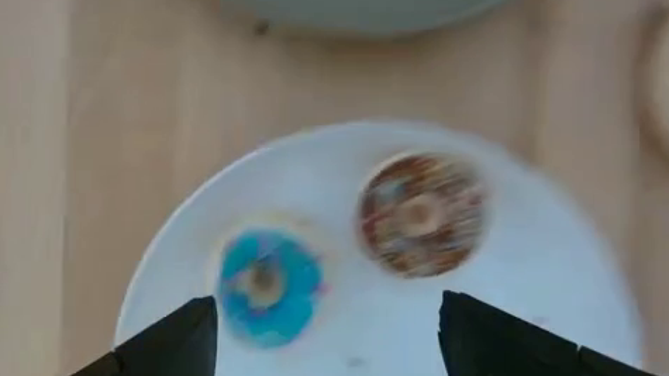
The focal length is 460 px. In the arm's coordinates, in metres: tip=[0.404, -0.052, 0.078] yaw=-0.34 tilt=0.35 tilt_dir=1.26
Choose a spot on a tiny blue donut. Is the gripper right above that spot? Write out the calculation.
Tiny blue donut: pixel (271, 286)
Where the gripper would land: (311, 274)
Error right in the picture ≈ -0.015 m
Error up in the picture ≈ -0.004 m
Picture right, in the arm's axes = (cos(yaw), sin(yaw)) = (cos(-0.34), sin(-0.34)) = (0.943, -0.333)
Picture up, in the arm's axes = (-sin(yaw), cos(yaw)) = (0.333, 0.943)
Move = error right * picture right + error up * picture up = -0.015 * (0.943, -0.333) + (-0.004) * (0.333, 0.943) = (-0.015, 0.001) m
Target = tip + move = (0.404, -0.052) + (-0.015, 0.001) = (0.389, -0.051) m
Length of the move = sqrt((-0.015)^2 + 0.001^2) = 0.015 m
Lined up (within 0.02 m)? 0.015 < 0.02, so yes
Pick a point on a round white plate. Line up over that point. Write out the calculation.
Round white plate: pixel (540, 271)
Where the gripper would land: (311, 274)
Error right in the picture ≈ 0.091 m
Error up in the picture ≈ 0.000 m
Picture right, in the arm's axes = (cos(yaw), sin(yaw)) = (cos(-0.34), sin(-0.34)) = (0.943, -0.333)
Picture up, in the arm's axes = (-sin(yaw), cos(yaw)) = (0.333, 0.943)
Move = error right * picture right + error up * picture up = 0.091 * (0.943, -0.333) + 0.000 * (0.333, 0.943) = (0.086, -0.030) m
Target = tip + move = (0.404, -0.052) + (0.086, -0.030) = (0.490, -0.082) m
Length of the move = sqrt(0.086^2 + (-0.030)^2) = 0.091 m
Lined up before moving (within 0.02 m)? 0.091 >= 0.02, so no
